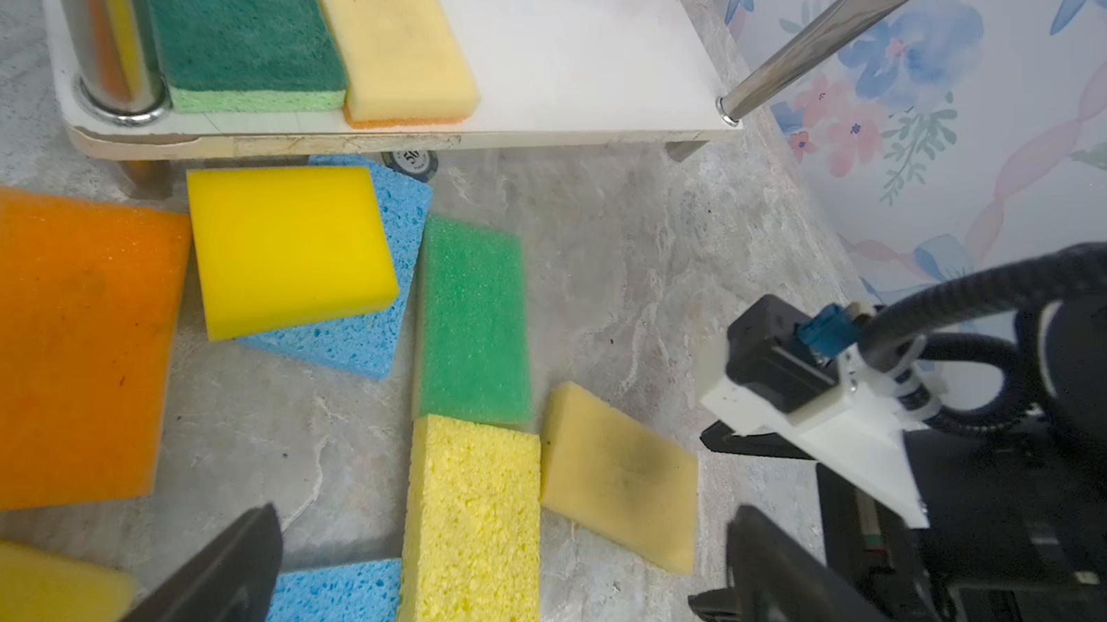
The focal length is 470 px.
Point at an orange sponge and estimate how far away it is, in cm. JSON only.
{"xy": [39, 429], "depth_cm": 17.1}
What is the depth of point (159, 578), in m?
0.187
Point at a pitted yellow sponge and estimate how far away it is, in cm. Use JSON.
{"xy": [468, 616], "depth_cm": 21.5}
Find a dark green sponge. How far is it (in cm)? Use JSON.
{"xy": [468, 373], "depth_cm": 26.5}
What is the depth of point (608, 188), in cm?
42.2
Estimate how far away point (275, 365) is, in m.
0.236
